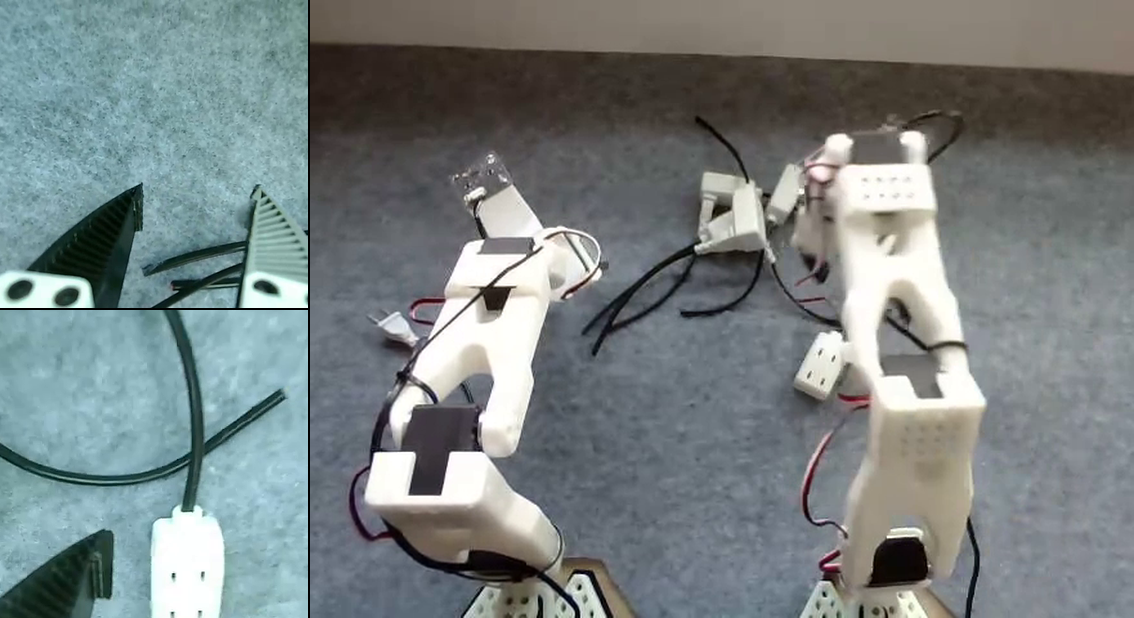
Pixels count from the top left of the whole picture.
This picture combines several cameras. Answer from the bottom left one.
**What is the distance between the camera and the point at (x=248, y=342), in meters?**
About 0.146 meters.

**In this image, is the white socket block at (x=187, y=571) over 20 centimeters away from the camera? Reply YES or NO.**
NO.

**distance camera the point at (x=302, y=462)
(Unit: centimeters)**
About 16.6 centimeters.

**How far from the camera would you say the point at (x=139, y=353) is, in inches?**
About 5.7 inches.

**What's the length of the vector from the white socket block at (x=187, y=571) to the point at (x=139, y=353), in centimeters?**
About 8.5 centimeters.

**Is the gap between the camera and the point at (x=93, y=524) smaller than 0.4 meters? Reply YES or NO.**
YES.

